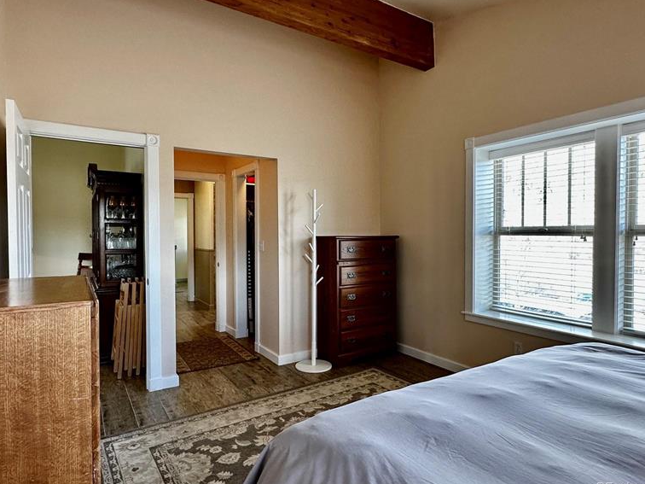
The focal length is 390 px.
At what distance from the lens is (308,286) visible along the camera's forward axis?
13.2ft

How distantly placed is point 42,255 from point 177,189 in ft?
11.2

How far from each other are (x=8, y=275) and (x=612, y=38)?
401 centimetres

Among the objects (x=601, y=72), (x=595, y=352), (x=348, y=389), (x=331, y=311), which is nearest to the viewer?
(x=595, y=352)

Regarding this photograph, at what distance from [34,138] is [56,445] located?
192 inches

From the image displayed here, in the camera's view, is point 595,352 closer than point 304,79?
Yes

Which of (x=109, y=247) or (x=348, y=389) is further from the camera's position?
(x=109, y=247)

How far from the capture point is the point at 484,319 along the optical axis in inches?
129

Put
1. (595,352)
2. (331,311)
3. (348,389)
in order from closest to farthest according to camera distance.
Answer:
(595,352) → (348,389) → (331,311)

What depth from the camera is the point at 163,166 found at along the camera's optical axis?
320cm

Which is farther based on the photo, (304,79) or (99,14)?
(304,79)

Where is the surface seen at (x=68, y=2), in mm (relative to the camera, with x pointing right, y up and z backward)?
(-1839, 1732, -2806)

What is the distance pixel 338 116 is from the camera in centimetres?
412

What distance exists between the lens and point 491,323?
10.5 feet

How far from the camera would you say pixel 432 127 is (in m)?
3.71

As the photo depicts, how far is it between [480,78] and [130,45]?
2862 millimetres

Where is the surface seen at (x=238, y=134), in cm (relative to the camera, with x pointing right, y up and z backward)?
(-77, 98, -353)

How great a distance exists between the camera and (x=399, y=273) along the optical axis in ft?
13.6

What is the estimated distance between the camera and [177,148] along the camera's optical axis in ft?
10.7

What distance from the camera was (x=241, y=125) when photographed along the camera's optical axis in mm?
3550

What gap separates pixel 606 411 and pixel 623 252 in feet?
5.87

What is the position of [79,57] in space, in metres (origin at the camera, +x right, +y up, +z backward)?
(-1.78, 1.36, -2.85)

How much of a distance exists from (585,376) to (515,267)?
1.87 meters
